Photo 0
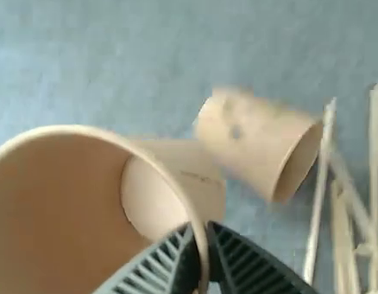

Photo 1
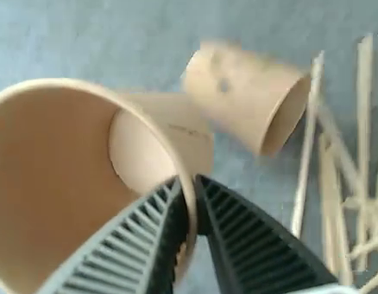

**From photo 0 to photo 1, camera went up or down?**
down

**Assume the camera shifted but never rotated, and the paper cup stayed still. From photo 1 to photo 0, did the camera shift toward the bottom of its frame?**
no

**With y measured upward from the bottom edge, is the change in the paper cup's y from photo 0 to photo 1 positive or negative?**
positive

